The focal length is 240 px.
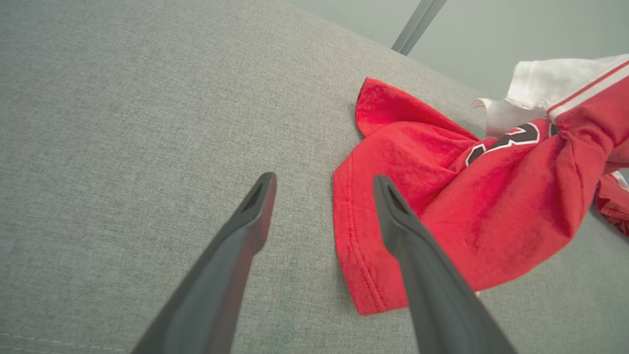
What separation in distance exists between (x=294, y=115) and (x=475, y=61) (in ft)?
2.57

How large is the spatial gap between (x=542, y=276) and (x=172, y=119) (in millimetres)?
390

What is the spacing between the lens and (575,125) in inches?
7.96

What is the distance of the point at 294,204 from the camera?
183 millimetres

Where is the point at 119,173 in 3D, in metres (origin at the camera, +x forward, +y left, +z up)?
(0.151, 0.127, -0.003)

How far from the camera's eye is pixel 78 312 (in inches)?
4.73

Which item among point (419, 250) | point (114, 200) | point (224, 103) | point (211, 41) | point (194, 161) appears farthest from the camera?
point (211, 41)

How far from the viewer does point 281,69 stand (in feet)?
0.83

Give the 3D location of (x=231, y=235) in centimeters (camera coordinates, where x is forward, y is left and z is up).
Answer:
(7.3, 2.5, -2.0)

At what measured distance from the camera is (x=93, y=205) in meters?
0.14

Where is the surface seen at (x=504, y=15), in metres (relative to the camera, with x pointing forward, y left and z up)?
(0.620, -0.521, 0.420)

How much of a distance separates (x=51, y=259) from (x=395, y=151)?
9.59 inches

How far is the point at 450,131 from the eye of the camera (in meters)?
0.25

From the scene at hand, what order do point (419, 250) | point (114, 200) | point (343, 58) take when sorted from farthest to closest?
point (343, 58), point (114, 200), point (419, 250)

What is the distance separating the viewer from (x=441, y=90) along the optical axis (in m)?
0.37

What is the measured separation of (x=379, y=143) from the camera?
21.4cm

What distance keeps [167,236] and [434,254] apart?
0.493ft

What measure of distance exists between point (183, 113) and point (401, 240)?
0.603 ft

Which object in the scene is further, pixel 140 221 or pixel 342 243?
pixel 342 243

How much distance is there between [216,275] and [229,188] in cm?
11.4

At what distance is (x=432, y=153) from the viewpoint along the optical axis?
0.749 ft

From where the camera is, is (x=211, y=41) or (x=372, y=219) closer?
(x=372, y=219)
